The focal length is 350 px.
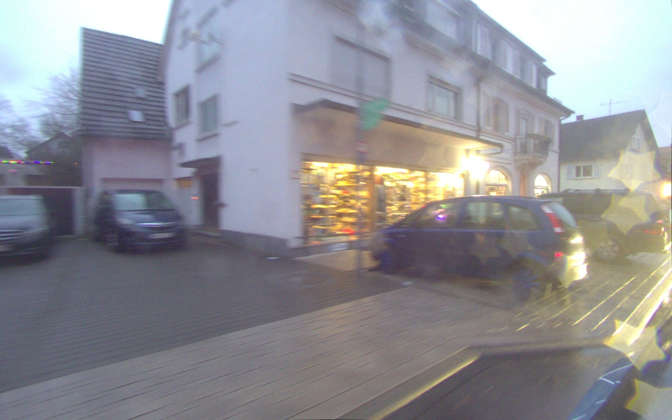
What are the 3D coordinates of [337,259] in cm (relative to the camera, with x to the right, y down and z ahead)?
(15, 123, 828)

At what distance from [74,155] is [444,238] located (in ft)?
59.9

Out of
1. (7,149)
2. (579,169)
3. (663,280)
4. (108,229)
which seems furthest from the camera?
(579,169)

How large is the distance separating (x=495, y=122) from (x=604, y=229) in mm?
9545

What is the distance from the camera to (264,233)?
31.6 ft

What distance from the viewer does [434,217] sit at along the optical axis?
6.99 m

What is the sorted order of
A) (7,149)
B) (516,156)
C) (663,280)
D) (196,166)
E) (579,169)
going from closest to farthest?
1. (663,280)
2. (196,166)
3. (516,156)
4. (7,149)
5. (579,169)

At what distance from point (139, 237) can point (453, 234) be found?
7.26m

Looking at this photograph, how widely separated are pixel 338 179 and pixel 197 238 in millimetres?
5242

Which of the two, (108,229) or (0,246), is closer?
(0,246)

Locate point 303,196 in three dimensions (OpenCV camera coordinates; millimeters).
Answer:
(-855, -289, 10663)

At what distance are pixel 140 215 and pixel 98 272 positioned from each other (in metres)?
2.39

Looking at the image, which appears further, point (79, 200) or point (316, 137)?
point (79, 200)

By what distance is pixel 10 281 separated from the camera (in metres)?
5.86

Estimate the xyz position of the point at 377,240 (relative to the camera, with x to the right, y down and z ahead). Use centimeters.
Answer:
(99, 71, 740)

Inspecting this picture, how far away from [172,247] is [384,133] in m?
7.14

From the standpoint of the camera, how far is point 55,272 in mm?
6664

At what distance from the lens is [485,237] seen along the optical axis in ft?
19.0

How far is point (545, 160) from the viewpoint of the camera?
769 inches

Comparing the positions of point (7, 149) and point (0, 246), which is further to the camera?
point (7, 149)

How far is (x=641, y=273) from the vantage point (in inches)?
291

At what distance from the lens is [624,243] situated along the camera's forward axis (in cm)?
859

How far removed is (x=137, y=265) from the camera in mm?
7402
